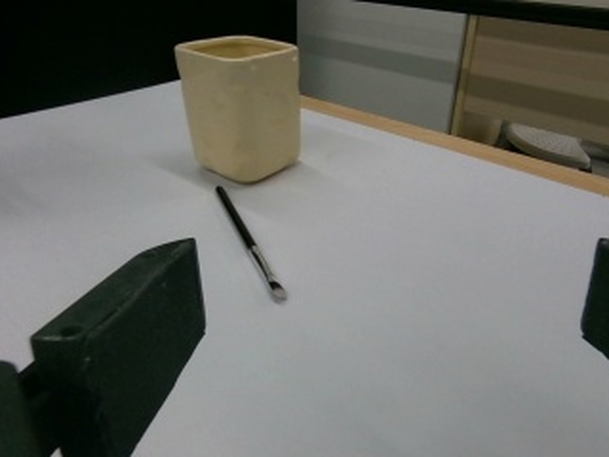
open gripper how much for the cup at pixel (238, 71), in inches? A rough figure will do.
4
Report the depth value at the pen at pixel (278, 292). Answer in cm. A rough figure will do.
25
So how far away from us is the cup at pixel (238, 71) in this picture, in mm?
311
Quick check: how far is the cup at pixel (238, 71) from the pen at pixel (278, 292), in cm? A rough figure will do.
17
